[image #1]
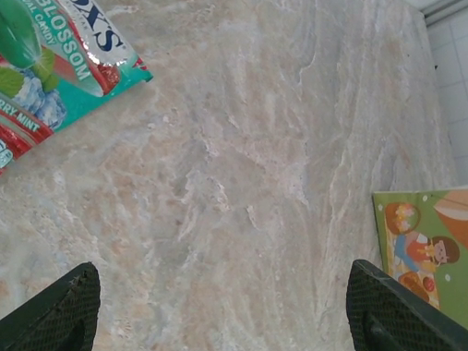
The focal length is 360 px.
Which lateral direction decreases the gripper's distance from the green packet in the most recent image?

left

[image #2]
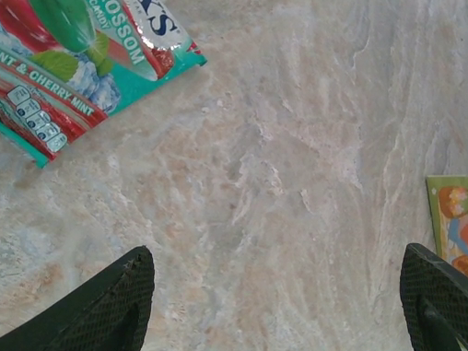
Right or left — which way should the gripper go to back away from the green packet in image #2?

right

